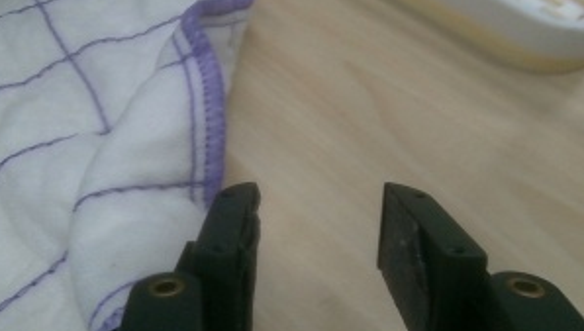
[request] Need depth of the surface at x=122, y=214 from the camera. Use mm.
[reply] 136 millimetres
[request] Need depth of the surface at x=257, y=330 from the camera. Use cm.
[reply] 13.5 centimetres
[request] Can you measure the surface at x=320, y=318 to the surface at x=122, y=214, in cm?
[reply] 7.3 centimetres
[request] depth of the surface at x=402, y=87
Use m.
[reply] 0.189 metres
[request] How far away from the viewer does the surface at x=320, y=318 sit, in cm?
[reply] 13.8 centimetres
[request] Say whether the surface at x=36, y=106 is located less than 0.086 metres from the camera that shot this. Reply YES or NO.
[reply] NO
